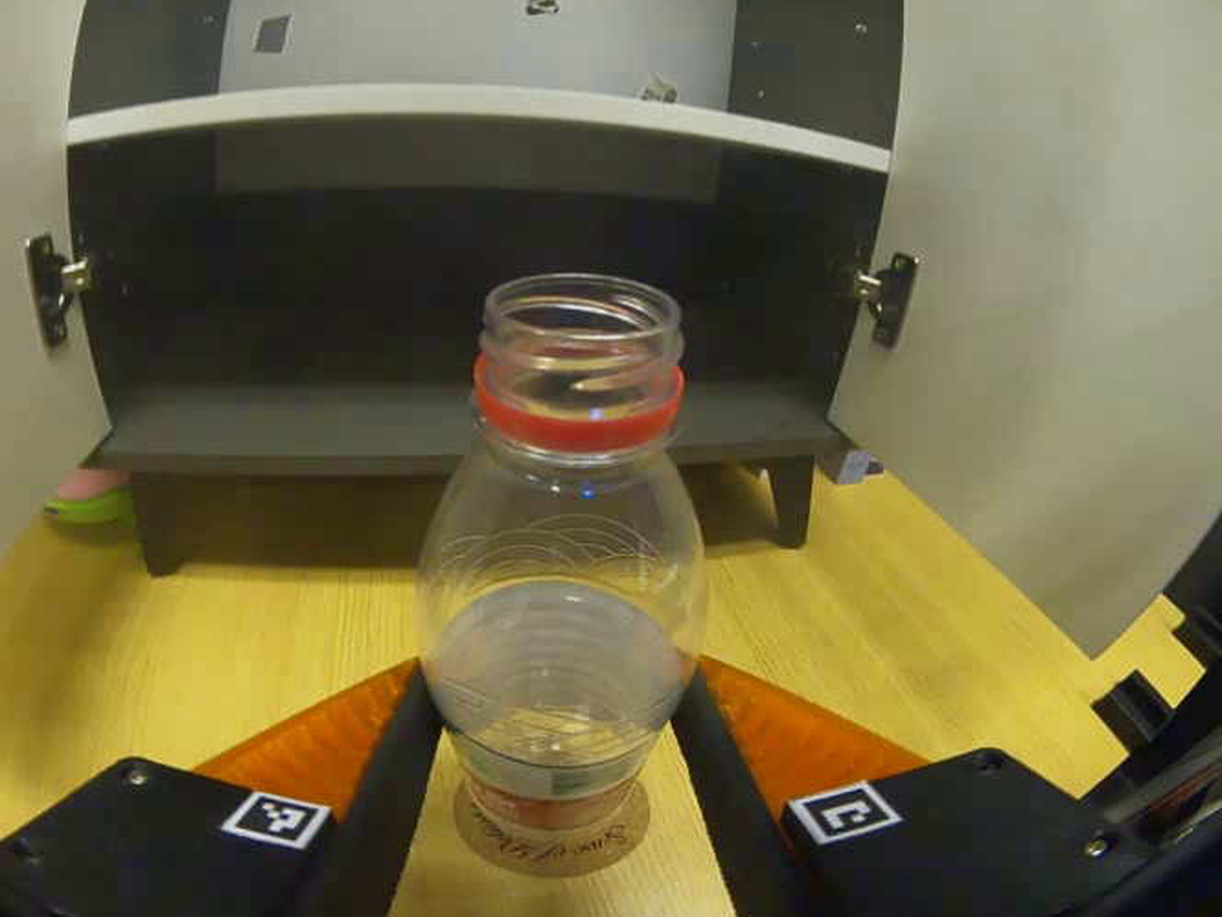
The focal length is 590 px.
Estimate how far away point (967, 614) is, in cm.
33.8
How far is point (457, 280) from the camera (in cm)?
51.3
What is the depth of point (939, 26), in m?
0.22
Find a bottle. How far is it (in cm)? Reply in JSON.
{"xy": [564, 558], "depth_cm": 9.3}
